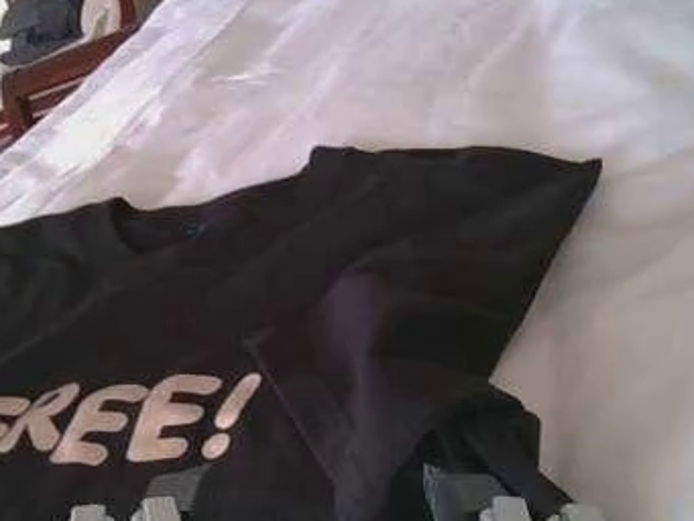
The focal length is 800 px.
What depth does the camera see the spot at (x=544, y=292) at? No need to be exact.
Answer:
361 mm.
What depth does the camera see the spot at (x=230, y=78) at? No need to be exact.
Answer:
800 mm.
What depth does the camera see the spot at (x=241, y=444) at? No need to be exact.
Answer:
334 mm.
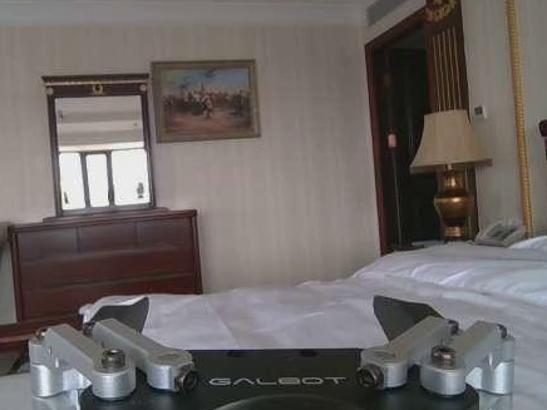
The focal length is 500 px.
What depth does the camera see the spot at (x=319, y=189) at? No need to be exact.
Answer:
4015 mm.
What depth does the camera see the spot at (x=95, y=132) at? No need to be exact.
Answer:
3439 mm.
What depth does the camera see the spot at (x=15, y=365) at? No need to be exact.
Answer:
2866 mm.
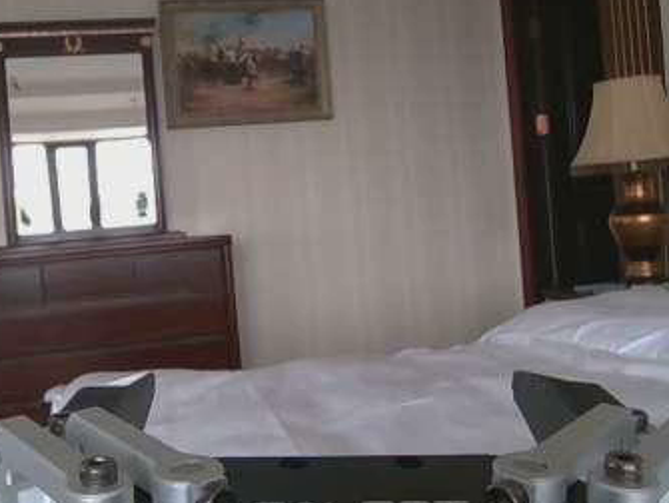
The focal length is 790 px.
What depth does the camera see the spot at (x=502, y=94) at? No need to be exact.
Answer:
4099 mm.
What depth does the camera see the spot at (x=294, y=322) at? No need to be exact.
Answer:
3823 mm.
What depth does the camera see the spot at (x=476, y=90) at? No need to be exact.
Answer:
4059 mm.
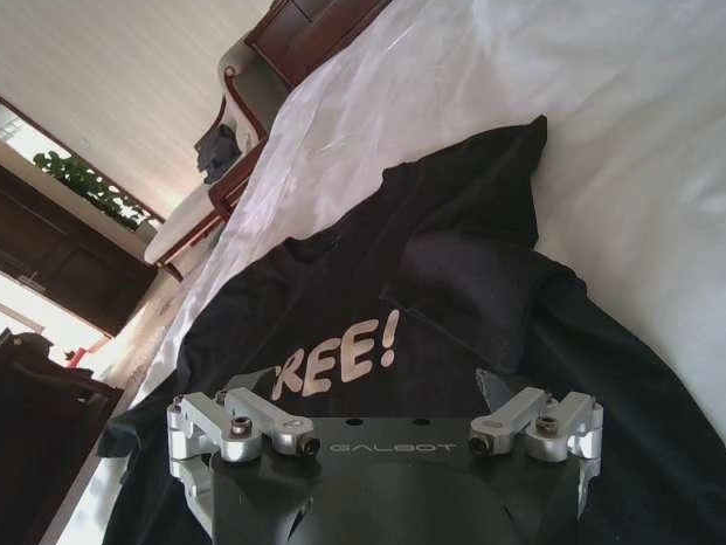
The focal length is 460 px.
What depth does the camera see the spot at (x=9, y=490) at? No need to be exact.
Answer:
2603 mm.
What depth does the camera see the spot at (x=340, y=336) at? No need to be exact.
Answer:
398 mm.
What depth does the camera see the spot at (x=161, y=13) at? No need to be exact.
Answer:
3213 mm.
